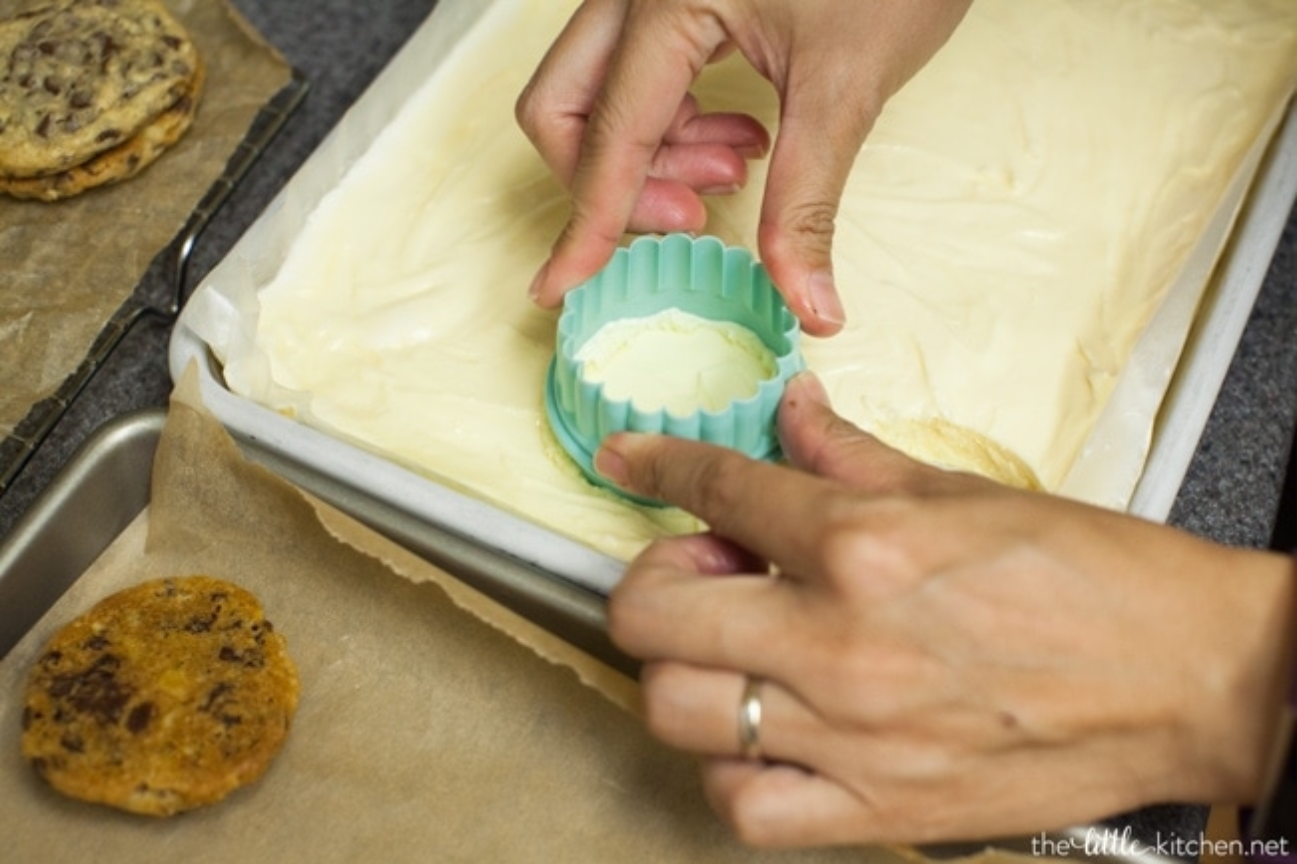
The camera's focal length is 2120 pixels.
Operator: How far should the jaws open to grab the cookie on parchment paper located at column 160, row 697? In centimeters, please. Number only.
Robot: 7.3
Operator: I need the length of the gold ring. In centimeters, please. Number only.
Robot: 1.9
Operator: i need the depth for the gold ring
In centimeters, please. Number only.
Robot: 48.2
